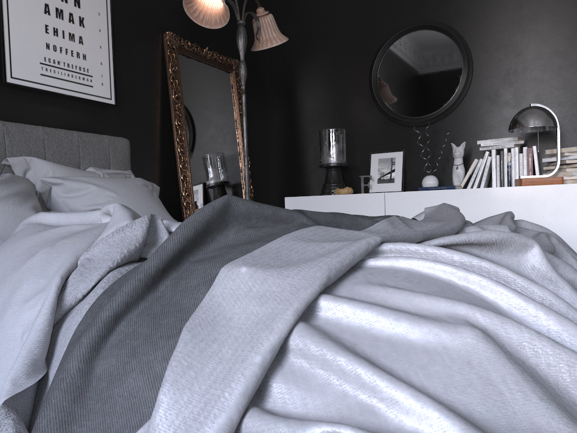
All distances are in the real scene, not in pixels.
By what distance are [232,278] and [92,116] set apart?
2823 mm

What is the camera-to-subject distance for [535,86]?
405cm

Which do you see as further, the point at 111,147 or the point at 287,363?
the point at 111,147

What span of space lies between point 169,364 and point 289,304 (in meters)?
0.20

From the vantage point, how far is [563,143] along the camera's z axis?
156 inches

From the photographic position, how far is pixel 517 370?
2.25 ft

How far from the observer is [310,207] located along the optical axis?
14.3 feet

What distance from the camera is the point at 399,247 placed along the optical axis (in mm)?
1036

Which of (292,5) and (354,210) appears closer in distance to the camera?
(354,210)

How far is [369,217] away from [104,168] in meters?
1.92

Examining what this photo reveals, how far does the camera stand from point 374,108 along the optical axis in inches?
185

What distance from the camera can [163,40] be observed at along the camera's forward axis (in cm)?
389

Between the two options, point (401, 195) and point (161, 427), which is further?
point (401, 195)

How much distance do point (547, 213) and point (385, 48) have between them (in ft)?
6.93

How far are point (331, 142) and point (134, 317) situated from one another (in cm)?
387

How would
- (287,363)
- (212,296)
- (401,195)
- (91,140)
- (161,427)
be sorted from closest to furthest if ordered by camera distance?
(161,427), (287,363), (212,296), (91,140), (401,195)

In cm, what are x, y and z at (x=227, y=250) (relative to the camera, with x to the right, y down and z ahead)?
(-13, 5, 107)

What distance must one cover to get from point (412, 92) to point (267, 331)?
4.16 meters

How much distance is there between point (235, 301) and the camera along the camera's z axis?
844 mm

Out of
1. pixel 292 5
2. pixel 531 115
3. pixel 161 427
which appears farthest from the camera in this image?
pixel 292 5

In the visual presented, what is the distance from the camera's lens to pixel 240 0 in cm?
485

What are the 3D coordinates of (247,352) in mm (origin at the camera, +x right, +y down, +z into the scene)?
(-59, 183, 727)

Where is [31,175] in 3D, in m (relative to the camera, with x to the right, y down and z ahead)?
(-1.37, -0.27, 2.66)
